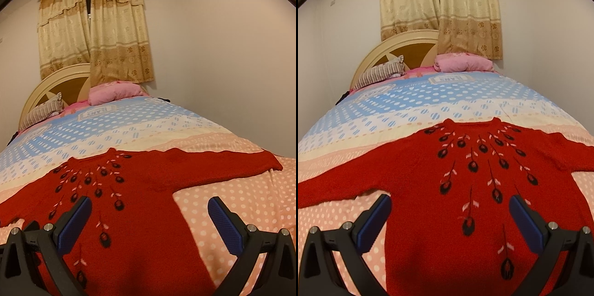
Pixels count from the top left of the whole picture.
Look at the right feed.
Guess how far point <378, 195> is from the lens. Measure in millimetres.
Looks like 231 mm.
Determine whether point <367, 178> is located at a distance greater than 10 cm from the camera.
Yes
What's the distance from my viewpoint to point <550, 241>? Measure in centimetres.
I'd say 4.6 cm.
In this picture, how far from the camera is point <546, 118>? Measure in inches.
About 16.4 in from the camera.
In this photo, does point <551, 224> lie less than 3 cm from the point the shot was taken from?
No
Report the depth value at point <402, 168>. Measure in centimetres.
Roughly 27.6 cm.
